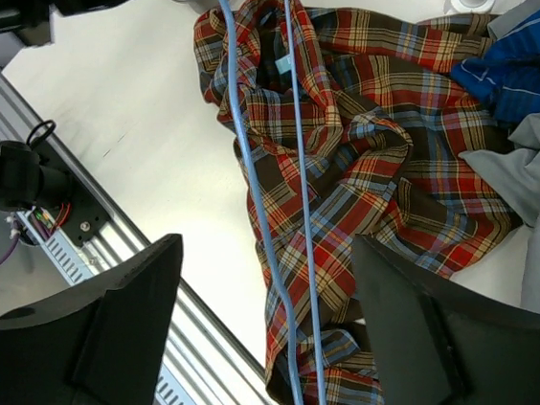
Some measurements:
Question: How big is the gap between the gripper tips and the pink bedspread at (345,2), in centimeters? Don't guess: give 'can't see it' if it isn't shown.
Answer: can't see it

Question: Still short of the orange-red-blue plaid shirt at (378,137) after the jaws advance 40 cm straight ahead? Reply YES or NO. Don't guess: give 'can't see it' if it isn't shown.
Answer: NO

